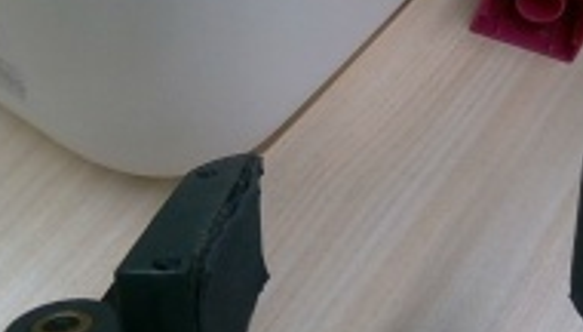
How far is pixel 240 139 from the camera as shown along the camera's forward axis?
0.483 ft

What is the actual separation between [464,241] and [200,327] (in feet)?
0.329

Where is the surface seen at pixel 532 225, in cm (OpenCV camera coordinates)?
(6.0, 1.5, 16.0)

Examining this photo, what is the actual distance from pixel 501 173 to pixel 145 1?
102mm

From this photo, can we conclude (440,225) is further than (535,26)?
No

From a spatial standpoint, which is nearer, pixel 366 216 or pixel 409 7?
pixel 366 216

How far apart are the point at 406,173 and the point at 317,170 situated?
0.022 m

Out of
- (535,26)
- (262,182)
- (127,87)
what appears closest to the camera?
(127,87)

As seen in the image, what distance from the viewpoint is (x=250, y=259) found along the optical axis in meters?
0.089

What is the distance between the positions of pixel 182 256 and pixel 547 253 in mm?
112

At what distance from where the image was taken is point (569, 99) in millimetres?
181

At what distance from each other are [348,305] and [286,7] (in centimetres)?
6.6

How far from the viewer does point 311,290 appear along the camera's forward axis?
0.150 meters

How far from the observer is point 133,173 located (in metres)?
0.165

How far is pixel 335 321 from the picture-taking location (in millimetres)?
147

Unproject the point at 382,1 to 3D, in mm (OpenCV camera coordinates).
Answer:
(23, -41, 167)

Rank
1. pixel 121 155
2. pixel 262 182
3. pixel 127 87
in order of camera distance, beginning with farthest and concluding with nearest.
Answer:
pixel 262 182
pixel 121 155
pixel 127 87

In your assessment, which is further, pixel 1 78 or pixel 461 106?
pixel 461 106

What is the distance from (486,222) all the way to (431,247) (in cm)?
1.6

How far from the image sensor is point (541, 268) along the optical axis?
0.154m

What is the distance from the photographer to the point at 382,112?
6.96 inches

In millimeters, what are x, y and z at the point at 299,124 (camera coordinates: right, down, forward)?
(2, -11, 174)

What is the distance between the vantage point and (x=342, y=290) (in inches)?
5.92
